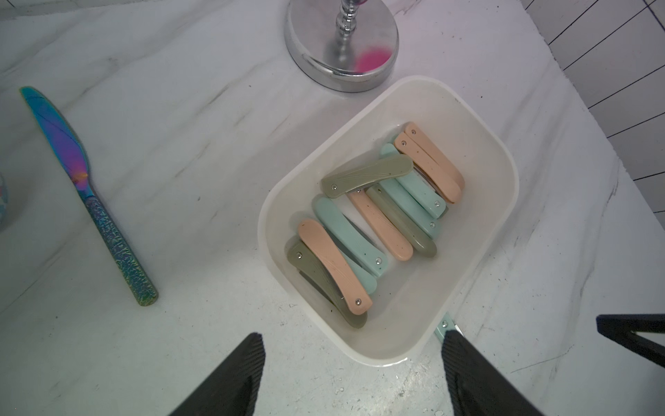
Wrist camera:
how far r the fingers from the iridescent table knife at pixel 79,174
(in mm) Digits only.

272

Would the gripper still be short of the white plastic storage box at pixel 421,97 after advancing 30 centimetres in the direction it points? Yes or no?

no

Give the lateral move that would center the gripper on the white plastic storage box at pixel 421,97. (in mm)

85 to the right

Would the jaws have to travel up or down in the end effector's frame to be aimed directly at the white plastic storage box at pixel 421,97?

up

